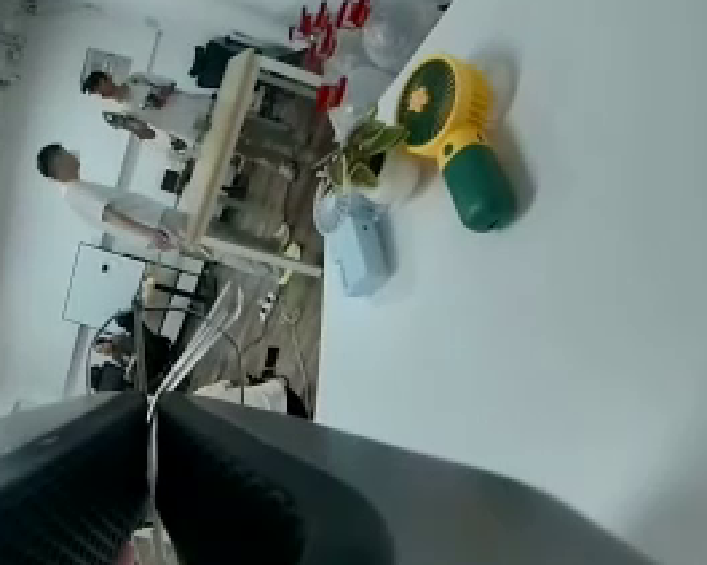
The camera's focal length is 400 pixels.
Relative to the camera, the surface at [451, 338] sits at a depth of 28.0 cm.
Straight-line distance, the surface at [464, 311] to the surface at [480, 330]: 1.7 cm.
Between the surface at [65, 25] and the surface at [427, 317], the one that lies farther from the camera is the surface at [65, 25].
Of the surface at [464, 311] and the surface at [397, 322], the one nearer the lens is the surface at [464, 311].
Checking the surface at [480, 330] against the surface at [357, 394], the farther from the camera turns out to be the surface at [357, 394].
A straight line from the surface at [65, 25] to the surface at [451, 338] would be 487.0 cm long.
